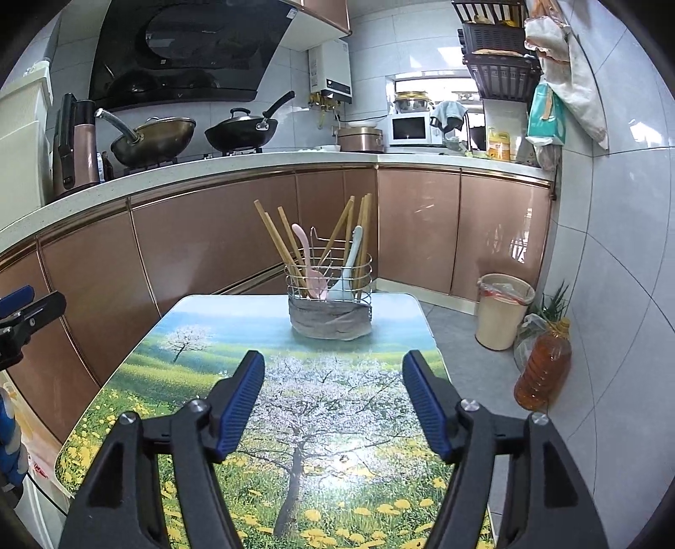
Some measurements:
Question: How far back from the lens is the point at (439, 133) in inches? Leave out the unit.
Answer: 53

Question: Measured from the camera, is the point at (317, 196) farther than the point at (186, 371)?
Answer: yes

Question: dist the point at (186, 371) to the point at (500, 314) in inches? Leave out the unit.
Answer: 42

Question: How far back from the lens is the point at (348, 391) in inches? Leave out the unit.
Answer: 13

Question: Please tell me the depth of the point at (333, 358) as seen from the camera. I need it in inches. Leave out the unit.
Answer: 16

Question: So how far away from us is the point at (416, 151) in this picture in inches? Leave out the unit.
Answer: 60

